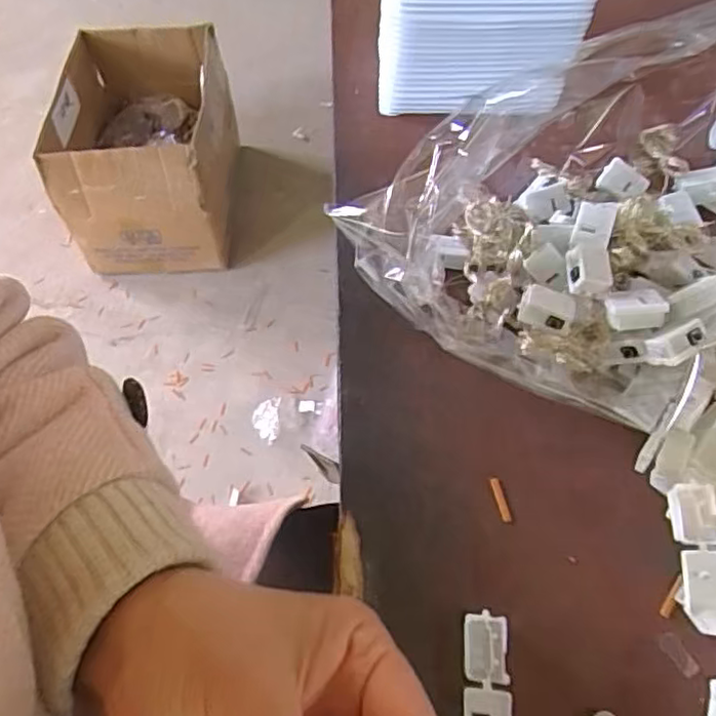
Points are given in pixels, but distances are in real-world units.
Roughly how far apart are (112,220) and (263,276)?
304 millimetres

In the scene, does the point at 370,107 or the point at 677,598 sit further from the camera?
the point at 370,107

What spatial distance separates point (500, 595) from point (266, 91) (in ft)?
5.051

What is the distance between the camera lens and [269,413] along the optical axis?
1.137m

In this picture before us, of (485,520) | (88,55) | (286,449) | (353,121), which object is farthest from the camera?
(88,55)

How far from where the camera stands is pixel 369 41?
0.511 meters

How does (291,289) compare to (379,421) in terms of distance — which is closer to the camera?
(379,421)

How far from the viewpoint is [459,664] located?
0.298 metres

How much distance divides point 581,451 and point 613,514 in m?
0.035

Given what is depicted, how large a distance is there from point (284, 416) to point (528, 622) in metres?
0.850

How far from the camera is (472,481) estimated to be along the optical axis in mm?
343

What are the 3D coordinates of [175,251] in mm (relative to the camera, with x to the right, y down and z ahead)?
(-345, -203, 1205)

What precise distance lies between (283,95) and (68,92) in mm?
569

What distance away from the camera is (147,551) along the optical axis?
0.779 ft

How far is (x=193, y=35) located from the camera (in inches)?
47.04

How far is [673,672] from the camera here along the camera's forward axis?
0.989ft

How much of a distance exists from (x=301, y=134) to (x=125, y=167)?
1.783ft

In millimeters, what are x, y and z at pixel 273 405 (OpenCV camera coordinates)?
(-148, 79, 1140)

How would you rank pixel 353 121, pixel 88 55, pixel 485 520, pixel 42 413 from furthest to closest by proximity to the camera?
pixel 88 55 → pixel 353 121 → pixel 485 520 → pixel 42 413

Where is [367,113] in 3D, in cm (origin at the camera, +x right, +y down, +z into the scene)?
(0.7, -18.7, 47.8)

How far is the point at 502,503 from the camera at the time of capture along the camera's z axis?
337 millimetres

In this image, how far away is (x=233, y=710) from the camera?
0.189 meters

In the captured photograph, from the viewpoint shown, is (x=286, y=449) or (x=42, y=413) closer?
(x=42, y=413)
